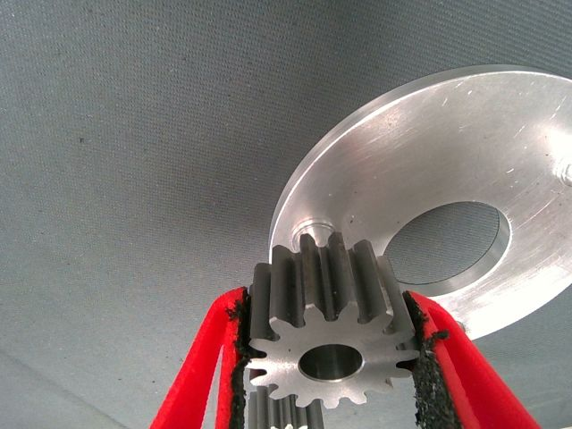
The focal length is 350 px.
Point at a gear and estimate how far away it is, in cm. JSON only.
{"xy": [332, 326], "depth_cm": 7.4}
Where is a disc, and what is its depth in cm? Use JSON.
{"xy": [479, 134], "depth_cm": 10.7}
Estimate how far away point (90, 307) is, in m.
0.14
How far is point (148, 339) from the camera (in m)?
0.16
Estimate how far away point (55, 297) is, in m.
0.14
